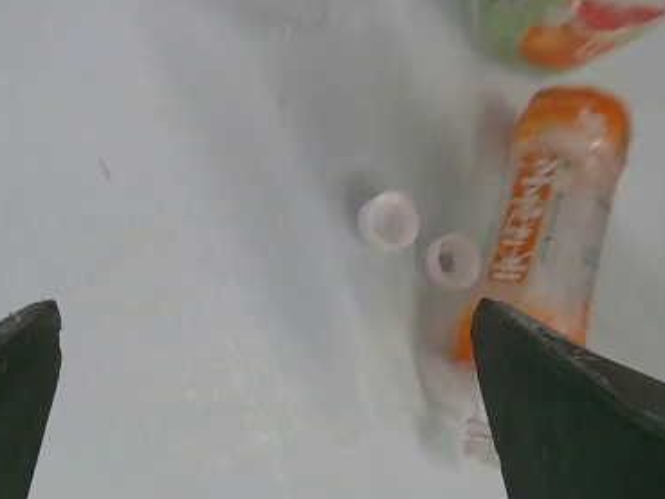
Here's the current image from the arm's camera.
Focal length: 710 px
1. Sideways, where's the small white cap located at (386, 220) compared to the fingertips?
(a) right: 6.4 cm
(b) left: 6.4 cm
a
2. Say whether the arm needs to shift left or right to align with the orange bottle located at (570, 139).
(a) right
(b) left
a
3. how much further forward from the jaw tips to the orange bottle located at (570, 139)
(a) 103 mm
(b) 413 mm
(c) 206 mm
c
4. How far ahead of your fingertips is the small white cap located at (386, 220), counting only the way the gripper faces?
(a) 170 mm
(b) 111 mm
a
